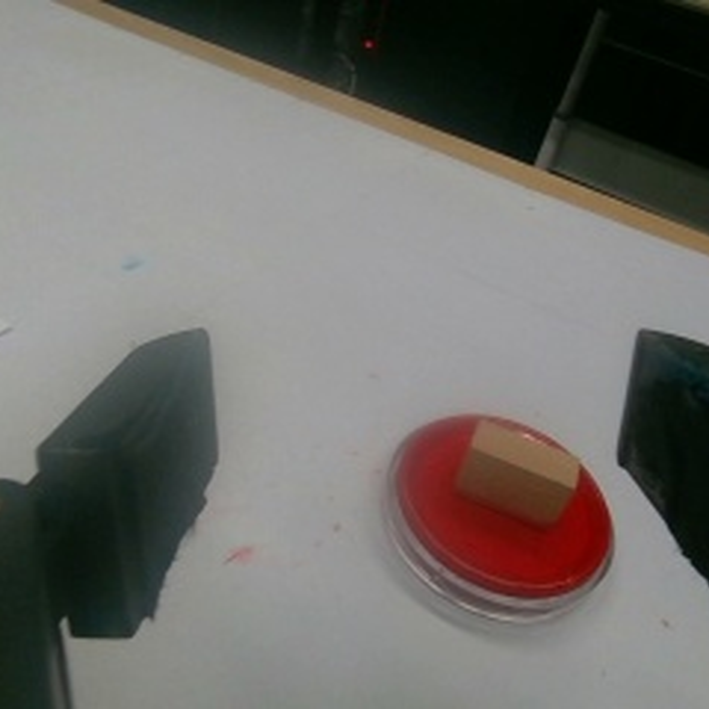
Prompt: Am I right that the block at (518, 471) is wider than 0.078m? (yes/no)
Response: no

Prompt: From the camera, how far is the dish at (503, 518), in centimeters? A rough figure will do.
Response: roughly 22cm

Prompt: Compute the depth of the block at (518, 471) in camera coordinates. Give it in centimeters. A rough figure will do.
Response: roughly 20cm

